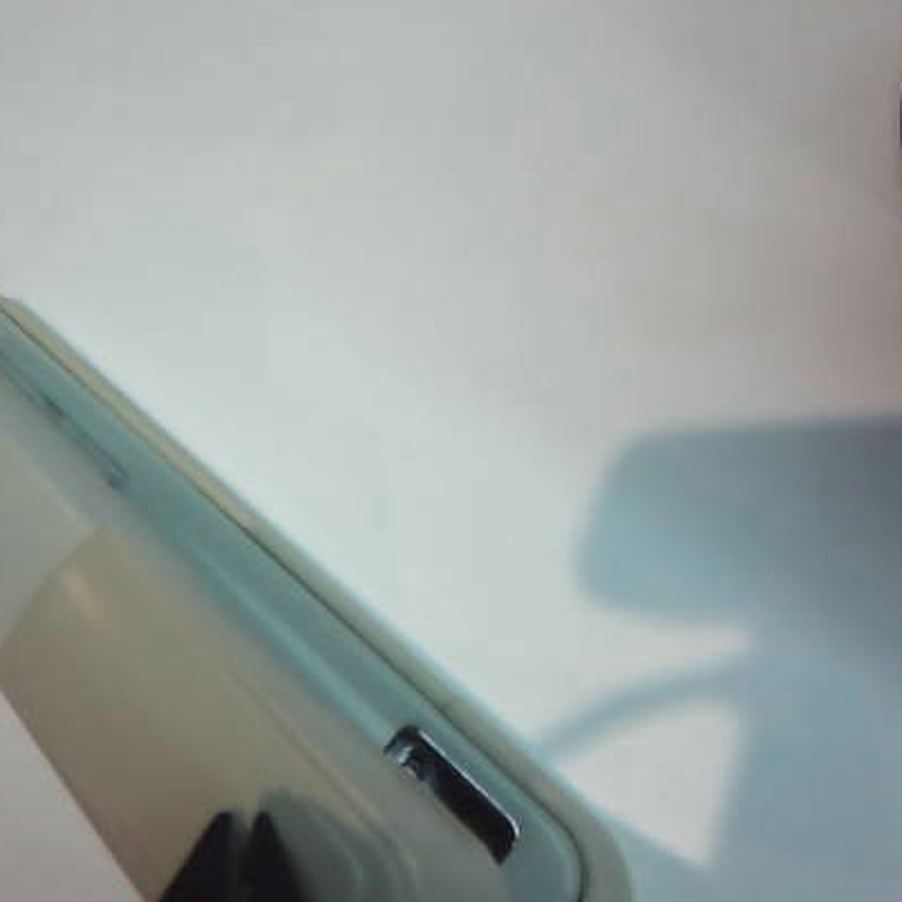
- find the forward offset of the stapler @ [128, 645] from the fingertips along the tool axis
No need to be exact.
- The stapler @ [128, 645] is 0.03 m ahead.
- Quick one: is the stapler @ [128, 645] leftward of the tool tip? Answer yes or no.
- Yes
